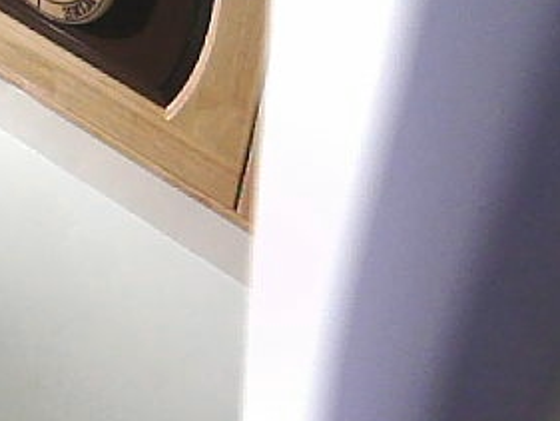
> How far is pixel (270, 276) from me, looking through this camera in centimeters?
I'd say 6.2 centimetres.
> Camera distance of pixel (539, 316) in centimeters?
The depth is 6.8 centimetres.
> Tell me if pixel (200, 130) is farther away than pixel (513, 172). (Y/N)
Y
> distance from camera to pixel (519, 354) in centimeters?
Close to 6.9 centimetres.
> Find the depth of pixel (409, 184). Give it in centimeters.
It's about 5.1 centimetres away.
